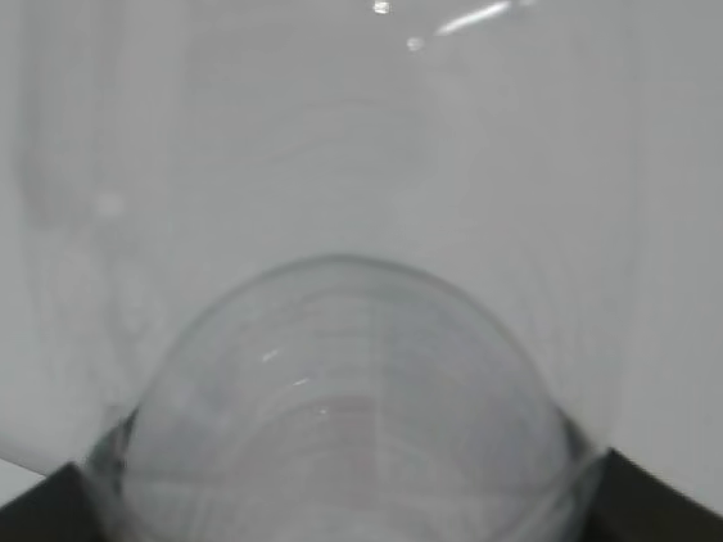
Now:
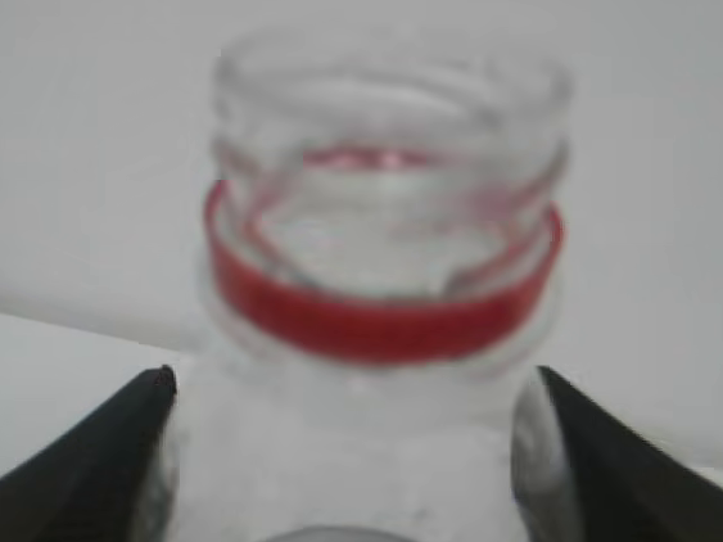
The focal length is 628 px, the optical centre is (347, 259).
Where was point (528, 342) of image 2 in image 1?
out of view
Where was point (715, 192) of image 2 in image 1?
out of view
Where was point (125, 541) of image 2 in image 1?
on the gripper
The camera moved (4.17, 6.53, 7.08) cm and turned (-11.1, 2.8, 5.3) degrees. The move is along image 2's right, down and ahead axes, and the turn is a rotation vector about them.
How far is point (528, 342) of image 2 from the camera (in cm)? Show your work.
In image 1: out of view, so can't triangulate
Estimated depth ≈ 32.6 cm
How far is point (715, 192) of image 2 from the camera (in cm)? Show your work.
In image 1: out of view, so can't triangulate
Estimated depth ≈ 26.4 cm
